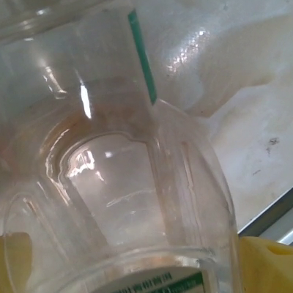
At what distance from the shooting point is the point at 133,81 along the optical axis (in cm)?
9.6

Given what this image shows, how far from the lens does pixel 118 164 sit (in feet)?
0.344

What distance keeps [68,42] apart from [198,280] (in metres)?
0.074

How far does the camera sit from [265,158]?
0.131 metres

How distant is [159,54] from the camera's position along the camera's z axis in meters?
0.095

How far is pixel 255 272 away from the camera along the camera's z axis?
0.083 metres

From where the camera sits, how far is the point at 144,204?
11.2 centimetres

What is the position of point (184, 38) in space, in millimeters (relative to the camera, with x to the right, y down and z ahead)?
(12, -35, 95)

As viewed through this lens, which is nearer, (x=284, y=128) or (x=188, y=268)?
(x=188, y=268)

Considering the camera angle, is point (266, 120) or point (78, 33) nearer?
point (78, 33)

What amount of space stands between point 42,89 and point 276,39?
8.3cm

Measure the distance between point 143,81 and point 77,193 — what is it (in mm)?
46

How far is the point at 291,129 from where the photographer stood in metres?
0.126

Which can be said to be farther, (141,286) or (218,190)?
(218,190)

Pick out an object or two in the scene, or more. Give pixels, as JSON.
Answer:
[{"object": "clear green-labelled bottle", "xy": [114, 170]}]

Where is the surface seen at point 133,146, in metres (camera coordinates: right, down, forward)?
(-0.005, 0.000, 0.104)

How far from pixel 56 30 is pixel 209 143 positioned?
7.1 centimetres

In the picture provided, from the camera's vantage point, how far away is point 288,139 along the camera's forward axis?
0.128 metres
